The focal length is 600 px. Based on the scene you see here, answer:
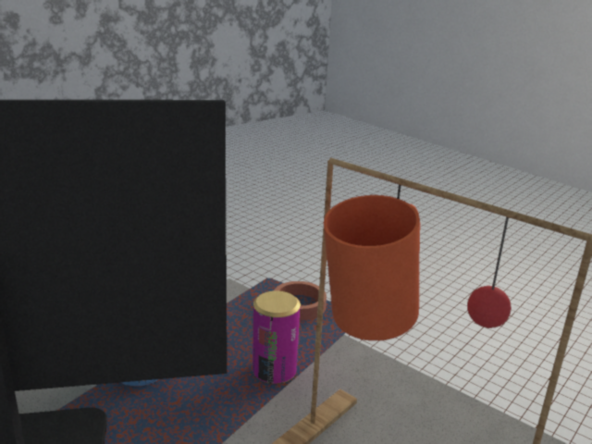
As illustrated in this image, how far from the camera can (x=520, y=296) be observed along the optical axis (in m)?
2.496

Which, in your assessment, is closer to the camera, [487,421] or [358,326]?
[358,326]

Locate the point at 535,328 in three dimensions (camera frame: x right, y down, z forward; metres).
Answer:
(0.912, 0.408, 2.278)

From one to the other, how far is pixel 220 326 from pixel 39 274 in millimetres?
199

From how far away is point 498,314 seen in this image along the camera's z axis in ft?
1.781

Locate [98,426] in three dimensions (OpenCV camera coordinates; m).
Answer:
(-0.252, 0.261, 0.761)

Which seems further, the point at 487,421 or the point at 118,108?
the point at 487,421

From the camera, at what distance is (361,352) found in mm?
945

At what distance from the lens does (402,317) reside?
58.4 cm

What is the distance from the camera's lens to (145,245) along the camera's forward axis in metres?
0.619

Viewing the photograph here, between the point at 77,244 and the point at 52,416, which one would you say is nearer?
the point at 77,244

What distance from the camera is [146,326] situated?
25.93 inches

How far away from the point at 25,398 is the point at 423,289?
192.7cm

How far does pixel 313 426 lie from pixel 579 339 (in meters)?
1.786

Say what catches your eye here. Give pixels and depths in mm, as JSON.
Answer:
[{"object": "mug", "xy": [374, 273], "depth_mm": 545}, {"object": "can", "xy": [275, 337], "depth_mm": 828}, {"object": "ball", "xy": [488, 306], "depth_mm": 543}]

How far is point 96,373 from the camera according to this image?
0.671 metres

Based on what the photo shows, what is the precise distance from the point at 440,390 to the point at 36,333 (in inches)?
21.85

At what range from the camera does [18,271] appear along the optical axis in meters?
0.605
